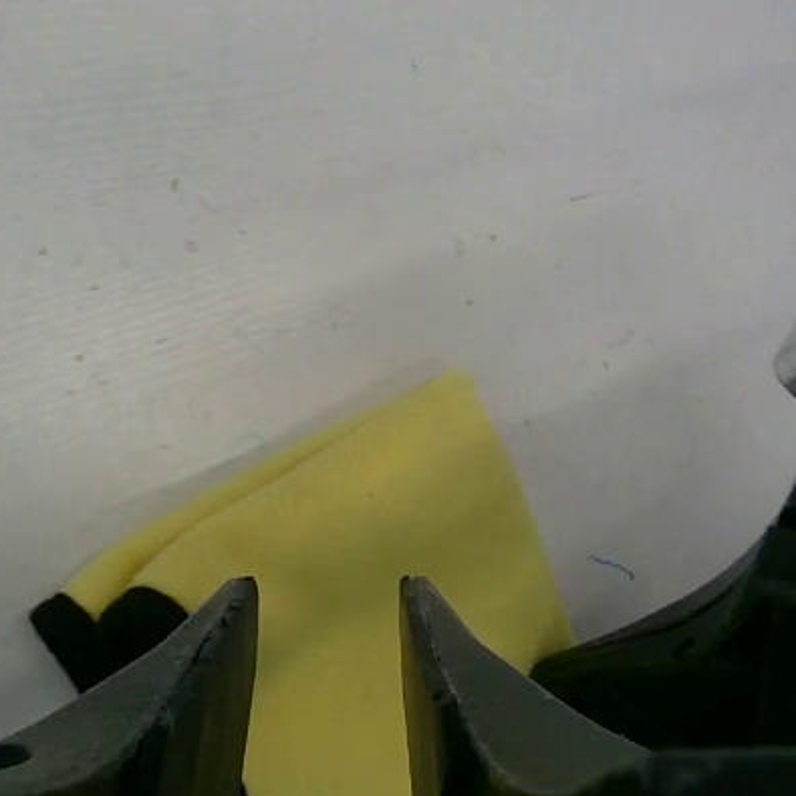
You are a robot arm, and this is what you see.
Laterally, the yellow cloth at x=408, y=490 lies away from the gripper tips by 2.0 cm right.
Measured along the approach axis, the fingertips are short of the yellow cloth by 7.9 cm.
